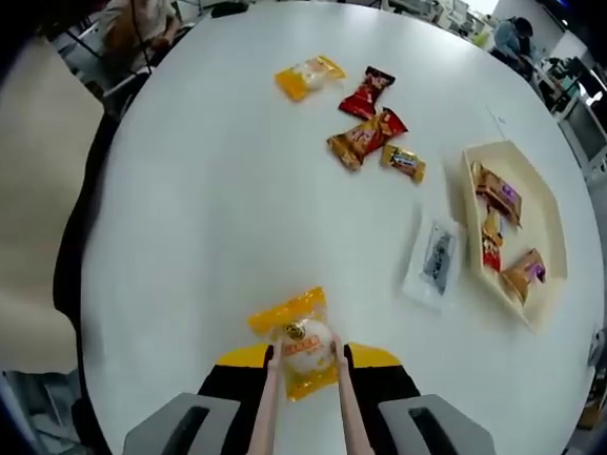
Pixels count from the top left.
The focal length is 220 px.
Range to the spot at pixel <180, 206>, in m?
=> 0.168m from the camera.
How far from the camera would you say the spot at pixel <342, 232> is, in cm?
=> Estimated at 16.3cm.
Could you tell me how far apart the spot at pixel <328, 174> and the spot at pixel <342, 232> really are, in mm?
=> Best guess: 50mm.
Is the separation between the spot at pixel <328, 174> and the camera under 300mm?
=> yes
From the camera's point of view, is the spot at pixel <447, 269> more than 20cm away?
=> no
